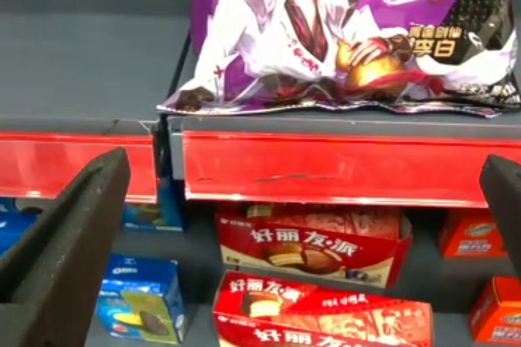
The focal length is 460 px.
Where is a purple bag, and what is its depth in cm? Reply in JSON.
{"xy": [351, 17], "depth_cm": 20.7}
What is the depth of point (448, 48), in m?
0.216
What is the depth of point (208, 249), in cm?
64.5
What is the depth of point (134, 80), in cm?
27.3
